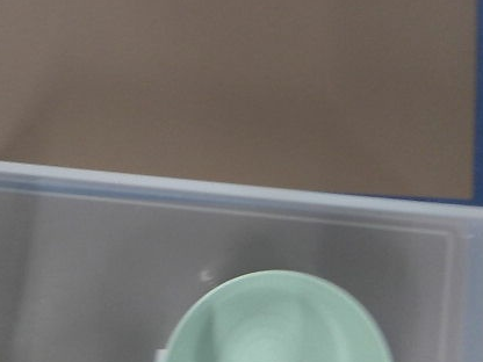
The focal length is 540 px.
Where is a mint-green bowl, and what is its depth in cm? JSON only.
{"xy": [273, 333], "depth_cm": 31.8}
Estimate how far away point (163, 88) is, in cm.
33.8
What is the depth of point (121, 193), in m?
0.33
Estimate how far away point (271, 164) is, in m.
0.33
